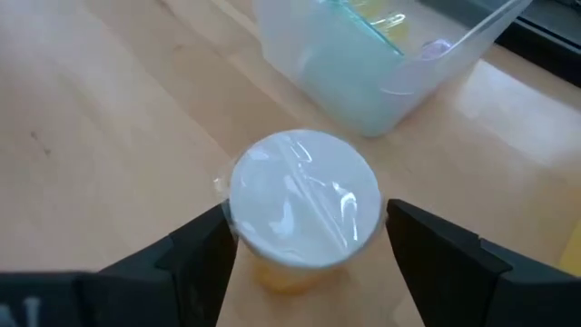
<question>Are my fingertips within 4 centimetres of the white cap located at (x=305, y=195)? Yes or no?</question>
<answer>Yes.</answer>
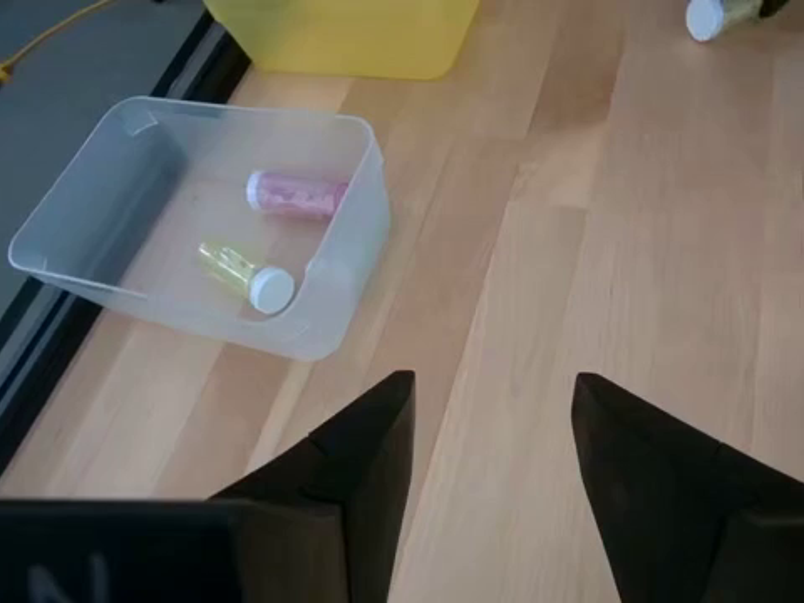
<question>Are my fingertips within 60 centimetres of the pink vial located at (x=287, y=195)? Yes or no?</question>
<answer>Yes.</answer>
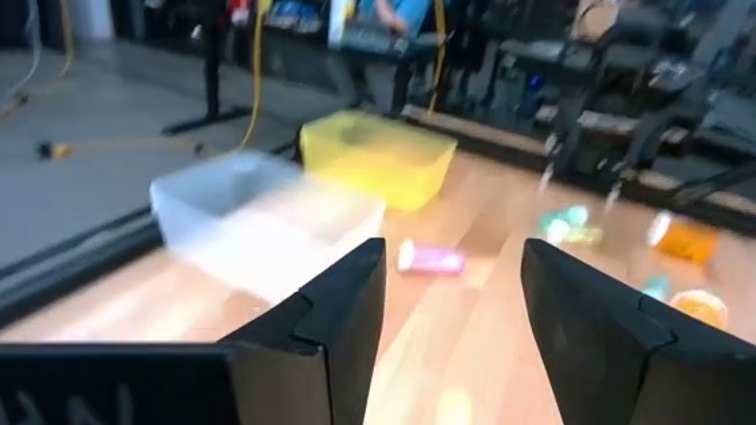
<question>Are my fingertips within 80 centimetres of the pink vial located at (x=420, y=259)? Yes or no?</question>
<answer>Yes.</answer>
